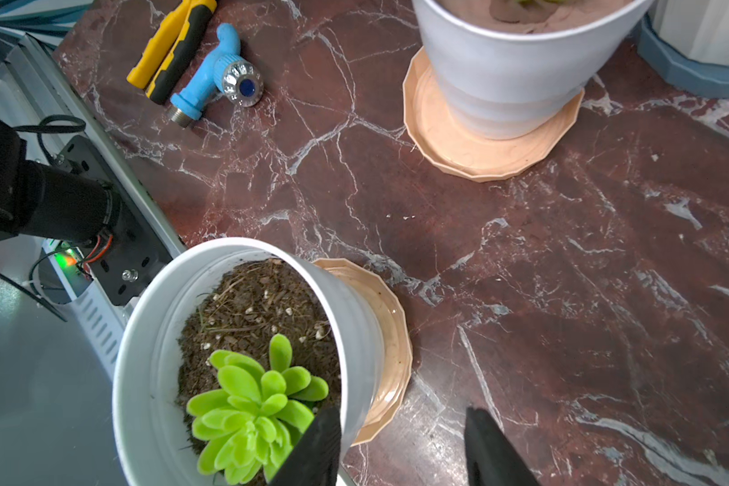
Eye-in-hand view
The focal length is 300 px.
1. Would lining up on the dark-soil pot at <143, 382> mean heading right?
No.
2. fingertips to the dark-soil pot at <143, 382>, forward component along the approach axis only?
About 0.052 m.
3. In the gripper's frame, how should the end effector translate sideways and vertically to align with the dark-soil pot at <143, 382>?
Left: 0.139 m, down: 0.044 m.
